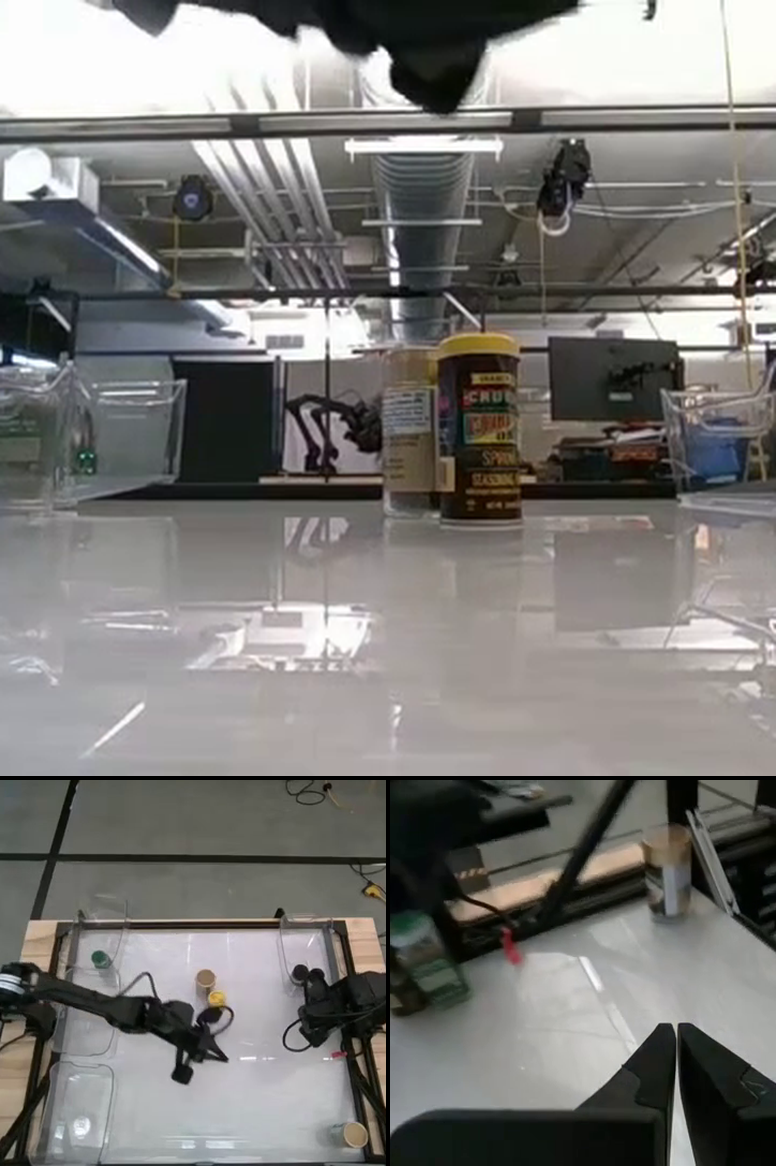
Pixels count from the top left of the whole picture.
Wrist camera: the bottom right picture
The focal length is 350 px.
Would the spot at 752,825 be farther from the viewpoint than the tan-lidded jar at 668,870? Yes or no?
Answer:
yes
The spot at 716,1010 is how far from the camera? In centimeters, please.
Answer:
approximately 33.9cm
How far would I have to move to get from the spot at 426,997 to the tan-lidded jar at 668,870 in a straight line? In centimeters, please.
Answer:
approximately 32.0cm
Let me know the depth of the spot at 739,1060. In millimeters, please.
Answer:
approximately 73mm
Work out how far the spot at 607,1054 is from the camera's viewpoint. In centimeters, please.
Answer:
approximately 33.3cm
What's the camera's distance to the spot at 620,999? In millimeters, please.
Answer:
approximately 381mm
